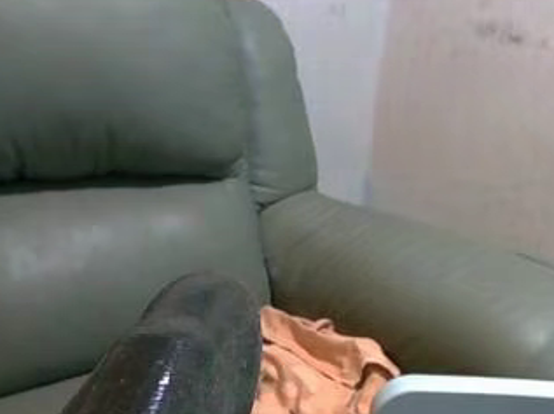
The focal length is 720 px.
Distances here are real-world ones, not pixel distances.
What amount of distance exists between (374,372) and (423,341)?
0.078 m

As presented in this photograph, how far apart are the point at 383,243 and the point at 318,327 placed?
0.157 meters

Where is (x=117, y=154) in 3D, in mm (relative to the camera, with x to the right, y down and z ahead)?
(-208, -68, 999)

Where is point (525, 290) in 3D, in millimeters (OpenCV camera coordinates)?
(322, 108, 875)

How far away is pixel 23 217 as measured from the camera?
948 mm

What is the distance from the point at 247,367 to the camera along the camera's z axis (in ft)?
0.320

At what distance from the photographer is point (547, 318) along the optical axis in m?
0.828

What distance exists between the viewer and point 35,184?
973mm

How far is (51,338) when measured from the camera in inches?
35.96

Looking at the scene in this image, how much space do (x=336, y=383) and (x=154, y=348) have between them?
82.8 cm

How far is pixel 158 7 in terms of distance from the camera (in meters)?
1.018

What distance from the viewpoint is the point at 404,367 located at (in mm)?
911

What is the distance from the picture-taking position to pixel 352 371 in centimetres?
88.0

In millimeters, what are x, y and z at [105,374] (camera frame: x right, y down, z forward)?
(-17, 17, 74)

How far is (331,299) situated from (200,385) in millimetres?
950

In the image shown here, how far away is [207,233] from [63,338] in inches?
9.56

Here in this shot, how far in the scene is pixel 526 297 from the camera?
0.861 meters

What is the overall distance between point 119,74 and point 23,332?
0.348 metres
